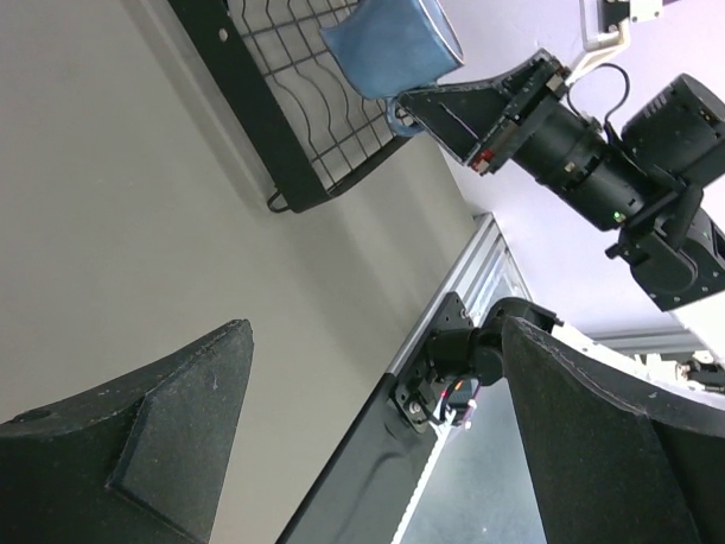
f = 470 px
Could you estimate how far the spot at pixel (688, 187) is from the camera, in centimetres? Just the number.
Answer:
33.9
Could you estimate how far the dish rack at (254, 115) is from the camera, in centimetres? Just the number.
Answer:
39.3
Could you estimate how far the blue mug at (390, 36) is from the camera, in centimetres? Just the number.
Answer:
34.5
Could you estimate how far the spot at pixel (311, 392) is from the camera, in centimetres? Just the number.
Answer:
44.0
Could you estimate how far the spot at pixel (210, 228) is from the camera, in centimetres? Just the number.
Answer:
39.0
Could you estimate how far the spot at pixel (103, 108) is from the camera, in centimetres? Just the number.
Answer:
34.0
